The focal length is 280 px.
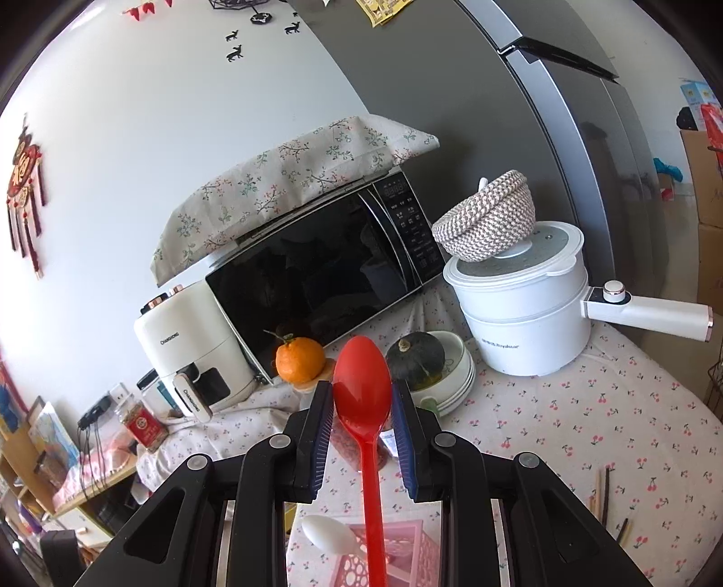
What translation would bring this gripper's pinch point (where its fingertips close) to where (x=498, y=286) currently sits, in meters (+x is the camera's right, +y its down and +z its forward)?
(0.163, -0.075, 0.181)

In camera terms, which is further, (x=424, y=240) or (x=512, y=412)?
(x=424, y=240)

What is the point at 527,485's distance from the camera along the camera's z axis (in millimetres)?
58

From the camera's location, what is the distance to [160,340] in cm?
48.4

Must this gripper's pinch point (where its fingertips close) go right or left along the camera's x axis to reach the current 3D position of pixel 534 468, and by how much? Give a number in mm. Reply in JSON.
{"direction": "right", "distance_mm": 51}

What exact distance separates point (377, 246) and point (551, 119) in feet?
1.403

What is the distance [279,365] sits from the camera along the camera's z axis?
0.427 m

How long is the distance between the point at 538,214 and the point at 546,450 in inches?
17.77

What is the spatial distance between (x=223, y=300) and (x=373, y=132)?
434mm

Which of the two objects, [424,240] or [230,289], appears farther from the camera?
[424,240]

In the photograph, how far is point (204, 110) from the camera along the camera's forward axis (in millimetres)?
598

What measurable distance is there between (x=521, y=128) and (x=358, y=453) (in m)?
0.621

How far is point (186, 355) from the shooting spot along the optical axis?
0.509m

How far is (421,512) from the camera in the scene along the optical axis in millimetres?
276

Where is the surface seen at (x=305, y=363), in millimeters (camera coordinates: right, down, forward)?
(-89, 71, 418)

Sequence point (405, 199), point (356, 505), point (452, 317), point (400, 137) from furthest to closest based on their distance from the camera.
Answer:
point (452, 317) > point (405, 199) > point (400, 137) > point (356, 505)

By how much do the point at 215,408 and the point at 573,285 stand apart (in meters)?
0.708

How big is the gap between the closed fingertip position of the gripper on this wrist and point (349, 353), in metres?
0.021

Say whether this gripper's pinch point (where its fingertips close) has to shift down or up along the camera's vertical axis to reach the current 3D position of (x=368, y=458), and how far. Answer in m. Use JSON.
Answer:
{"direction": "down", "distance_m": 0.028}

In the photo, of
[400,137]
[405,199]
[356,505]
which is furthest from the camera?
[405,199]

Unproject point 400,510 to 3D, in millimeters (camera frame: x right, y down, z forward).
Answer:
(47, 245, 291)

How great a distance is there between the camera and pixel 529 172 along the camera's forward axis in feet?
1.389

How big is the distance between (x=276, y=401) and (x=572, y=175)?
736 mm

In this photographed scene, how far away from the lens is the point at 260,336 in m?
0.503

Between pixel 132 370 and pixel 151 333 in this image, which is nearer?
pixel 151 333

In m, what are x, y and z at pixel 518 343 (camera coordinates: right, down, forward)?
(0.214, 0.036, 0.342)

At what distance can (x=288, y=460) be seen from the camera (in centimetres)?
7.7
